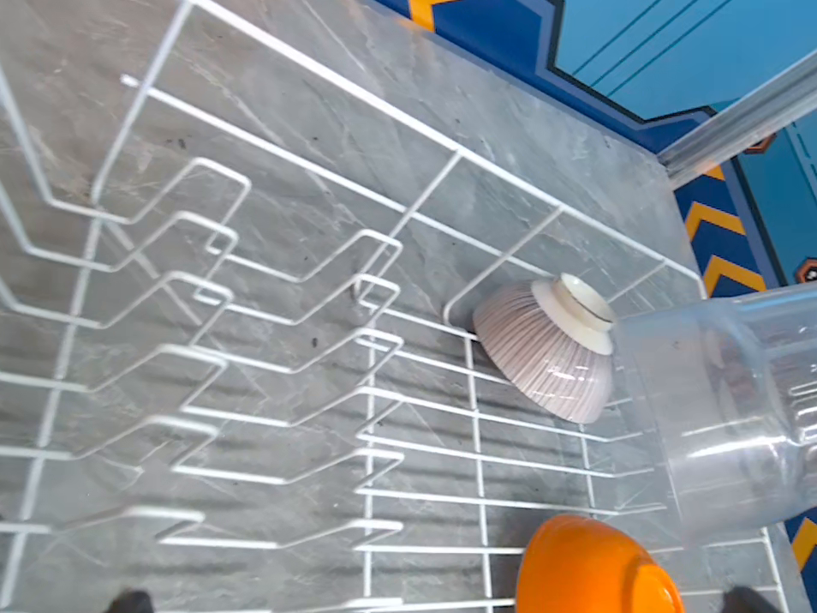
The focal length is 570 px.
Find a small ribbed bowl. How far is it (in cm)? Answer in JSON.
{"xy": [539, 322], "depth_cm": 37.3}
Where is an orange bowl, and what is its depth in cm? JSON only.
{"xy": [596, 601], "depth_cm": 31.1}
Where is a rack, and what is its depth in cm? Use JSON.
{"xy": [231, 423], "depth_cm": 29.1}
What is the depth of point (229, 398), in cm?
29.6
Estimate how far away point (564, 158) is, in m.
0.63
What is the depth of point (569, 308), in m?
0.38
